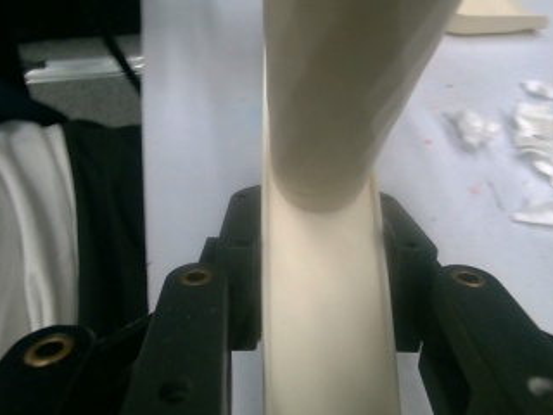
As far as I can tell, the surface at x=190, y=294 is 7cm from the camera.
Taking depth into account, the surface at x=190, y=294 and the surface at x=50, y=270 are 19cm apart.
The distance from the camera to the surface at x=97, y=191 comes out to 27cm.
The distance from the camera to the surface at x=225, y=256 comes out to 8cm.
Relative to the camera, the surface at x=382, y=315 sits at a depth of 8cm.
The distance from the camera to the surface at x=508, y=241 comes out to 21cm.
